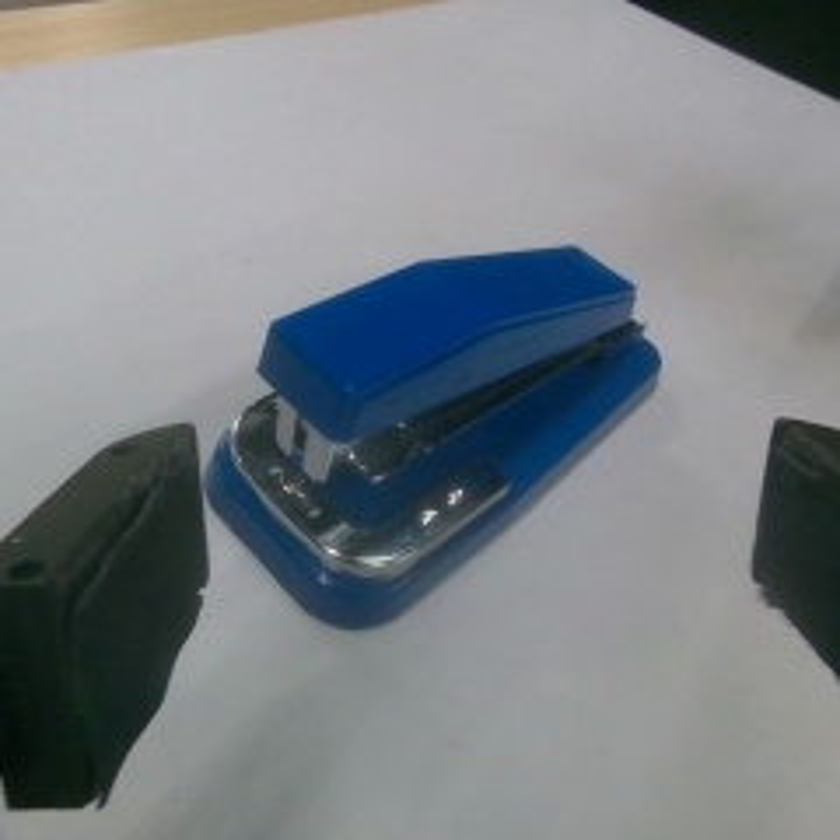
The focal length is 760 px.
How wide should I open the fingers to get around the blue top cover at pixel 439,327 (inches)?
1.1 in
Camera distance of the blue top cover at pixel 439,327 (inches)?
5.8 in
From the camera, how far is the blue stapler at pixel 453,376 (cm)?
15.2 cm
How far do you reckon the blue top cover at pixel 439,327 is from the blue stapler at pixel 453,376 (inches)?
0.4 in
